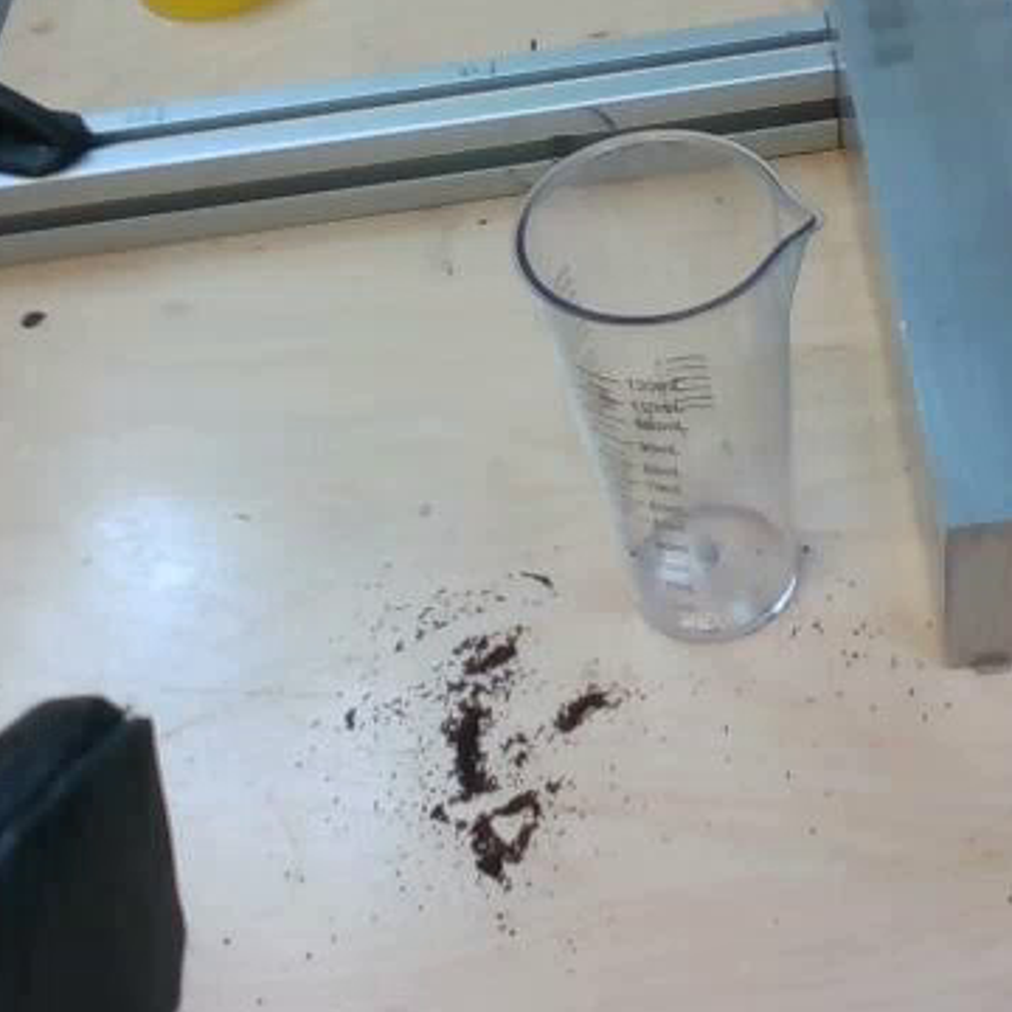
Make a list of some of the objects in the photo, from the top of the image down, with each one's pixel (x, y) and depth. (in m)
clear plastic measuring cup: [664, 265]; 0.354 m
dark coffee grounds: [484, 656]; 0.394 m
dark coffee grounds: [577, 709]; 0.381 m
dark coffee grounds: [465, 729]; 0.381 m
dark coffee grounds: [493, 853]; 0.360 m

